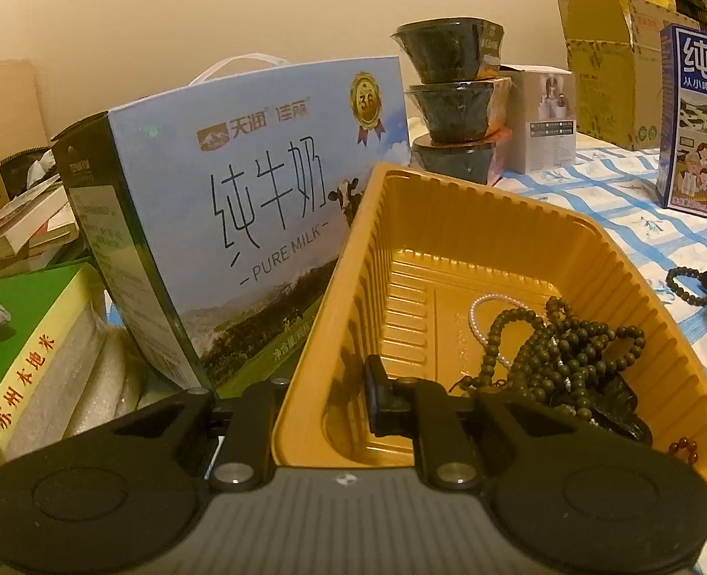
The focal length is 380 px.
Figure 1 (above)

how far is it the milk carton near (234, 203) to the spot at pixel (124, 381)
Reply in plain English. Best guess: 16.3 cm.
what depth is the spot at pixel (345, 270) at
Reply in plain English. Around 16.3 cm.
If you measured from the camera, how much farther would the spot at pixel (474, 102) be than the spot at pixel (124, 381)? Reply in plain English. 20.4 cm farther.
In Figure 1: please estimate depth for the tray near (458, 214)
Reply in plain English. It's 29.0 cm away.
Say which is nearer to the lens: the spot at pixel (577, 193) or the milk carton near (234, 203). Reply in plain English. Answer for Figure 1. The milk carton near (234, 203) sits closer.
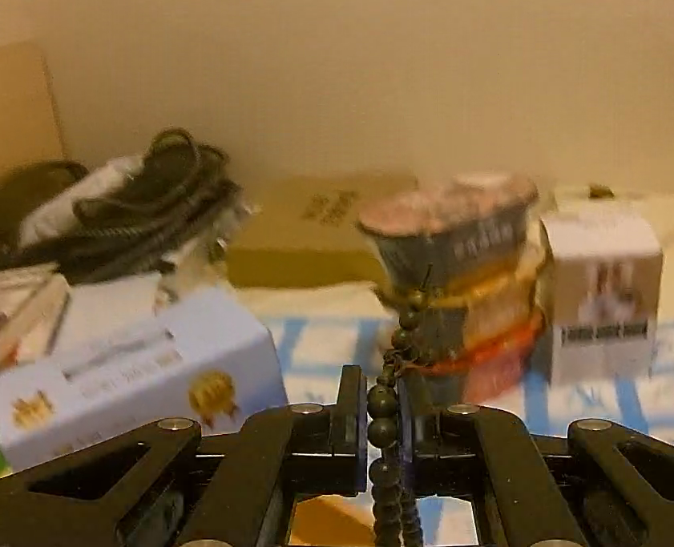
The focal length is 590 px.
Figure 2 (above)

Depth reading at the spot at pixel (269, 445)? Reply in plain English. Estimated at 8.6 cm.
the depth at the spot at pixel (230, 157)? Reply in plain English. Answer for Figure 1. Around 17.8 cm.
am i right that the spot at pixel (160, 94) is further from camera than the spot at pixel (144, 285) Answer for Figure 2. yes
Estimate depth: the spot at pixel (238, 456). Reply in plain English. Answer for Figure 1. Depth: 6.6 cm.
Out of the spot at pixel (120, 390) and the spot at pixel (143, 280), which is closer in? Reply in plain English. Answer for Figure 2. The spot at pixel (120, 390), by the look of it.
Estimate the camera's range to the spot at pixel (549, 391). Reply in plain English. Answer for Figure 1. About 18.1 cm from the camera.
